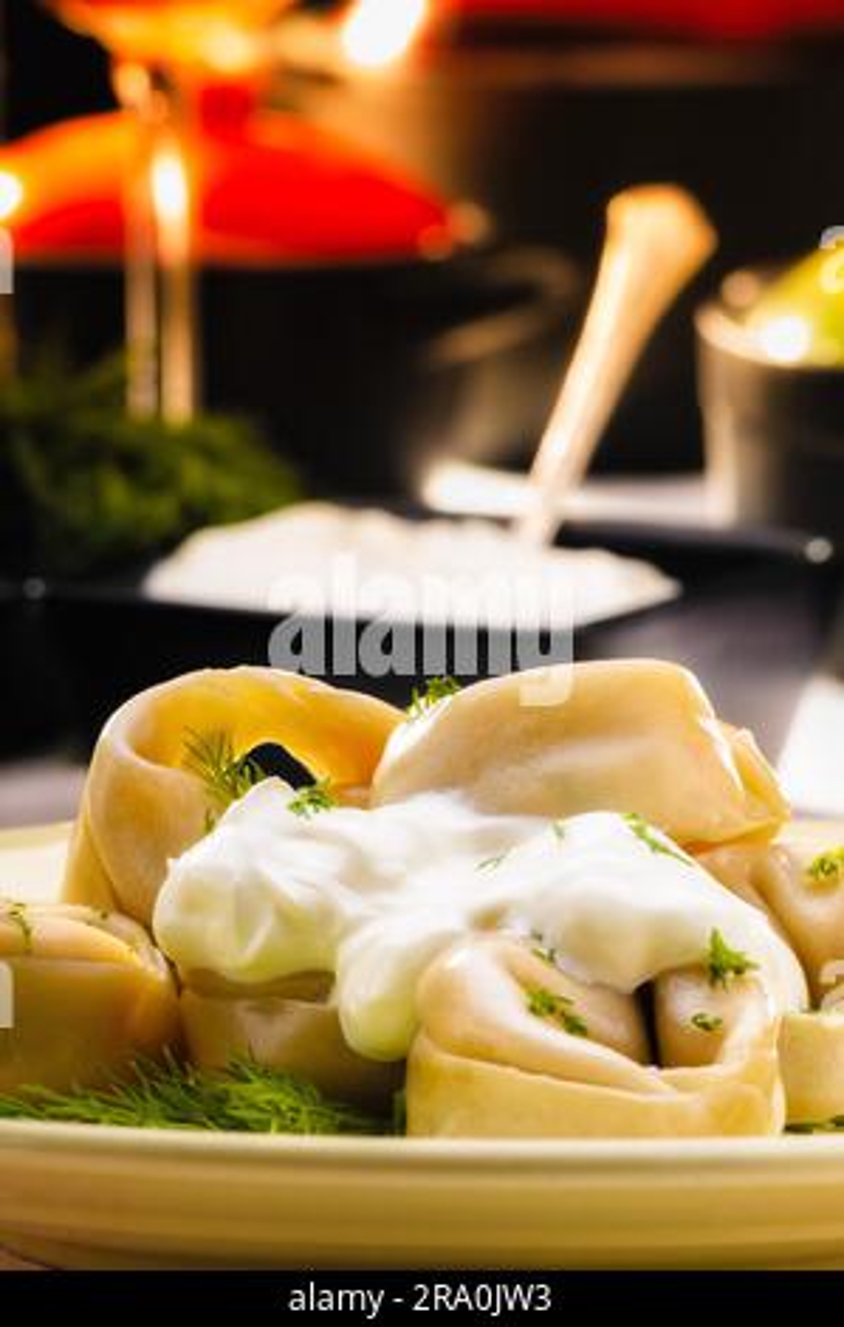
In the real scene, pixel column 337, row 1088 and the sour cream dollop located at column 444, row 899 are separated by 23 millimeters, point to point.
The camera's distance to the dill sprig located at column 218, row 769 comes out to 539 millimeters.
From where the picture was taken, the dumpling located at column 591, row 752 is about 516 millimeters away.
